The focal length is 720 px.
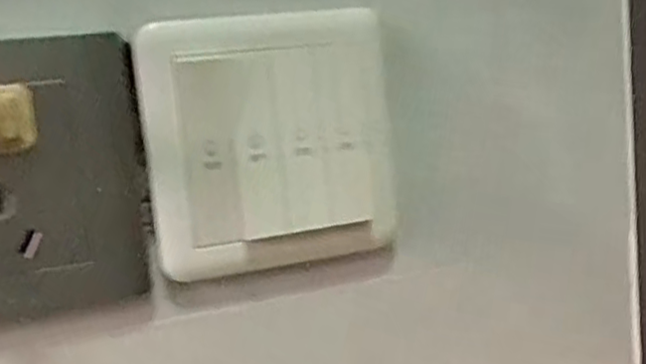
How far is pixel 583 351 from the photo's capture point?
31.2cm

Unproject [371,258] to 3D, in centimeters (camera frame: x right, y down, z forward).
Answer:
(1.8, 2.8, 26.5)

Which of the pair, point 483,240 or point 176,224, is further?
point 483,240

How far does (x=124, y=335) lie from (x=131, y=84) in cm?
8.4

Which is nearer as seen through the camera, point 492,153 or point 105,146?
point 105,146

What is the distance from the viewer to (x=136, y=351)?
244 mm

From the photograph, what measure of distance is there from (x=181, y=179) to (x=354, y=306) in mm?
83

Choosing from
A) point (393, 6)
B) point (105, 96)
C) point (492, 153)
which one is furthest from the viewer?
point (492, 153)

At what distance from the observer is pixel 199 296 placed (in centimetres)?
24.7

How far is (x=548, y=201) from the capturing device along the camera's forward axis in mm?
296

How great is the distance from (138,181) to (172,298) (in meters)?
0.04

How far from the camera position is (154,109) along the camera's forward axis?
9.10 inches

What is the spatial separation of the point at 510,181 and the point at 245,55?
0.12m

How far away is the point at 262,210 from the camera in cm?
24.2

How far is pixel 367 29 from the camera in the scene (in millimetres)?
250

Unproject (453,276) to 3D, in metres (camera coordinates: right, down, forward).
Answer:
(0.052, 0.038, 0.287)

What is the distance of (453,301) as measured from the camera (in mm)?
290

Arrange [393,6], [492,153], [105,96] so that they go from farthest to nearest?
[492,153] → [393,6] → [105,96]

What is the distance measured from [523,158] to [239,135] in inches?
4.56

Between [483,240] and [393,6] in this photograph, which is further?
[483,240]

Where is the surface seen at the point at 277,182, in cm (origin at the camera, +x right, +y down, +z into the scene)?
(-1.5, 0.0, 24.2)

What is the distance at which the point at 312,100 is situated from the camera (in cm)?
24.4

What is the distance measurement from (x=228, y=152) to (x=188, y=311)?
0.188 feet
